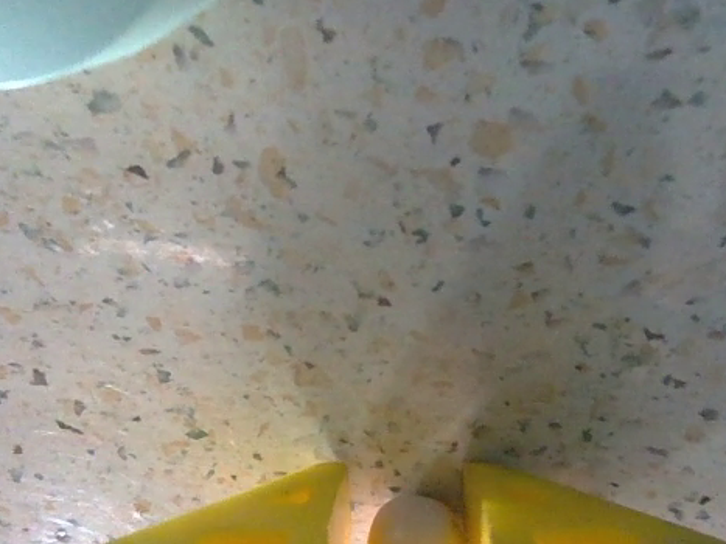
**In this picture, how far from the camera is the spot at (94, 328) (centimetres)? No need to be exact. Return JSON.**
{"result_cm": 8}

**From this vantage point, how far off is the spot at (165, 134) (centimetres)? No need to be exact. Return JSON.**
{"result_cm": 7}

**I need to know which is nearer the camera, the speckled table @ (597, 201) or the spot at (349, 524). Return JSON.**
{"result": "speckled table @ (597, 201)"}

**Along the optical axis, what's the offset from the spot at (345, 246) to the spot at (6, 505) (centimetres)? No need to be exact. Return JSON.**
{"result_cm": 4}

